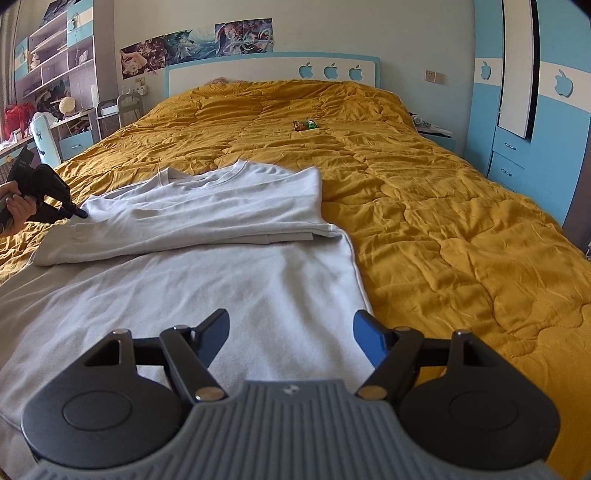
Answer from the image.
How much farther into the scene does pixel 420,72 lie than pixel 76,278? about 1.29 m
How much farther into the scene does pixel 416,127 lie than pixel 311,342? about 1.23 m
How much farther into the scene does pixel 459,153 lie than pixel 237,42? about 0.36 m
From where this photo was taken, how far away is pixel 244,64? about 1.55 m
Between pixel 76,278 and pixel 416,127, what's the distance? about 1.69 m
What's the straight distance from pixel 237,42 over to pixel 459,153? about 1.87 m
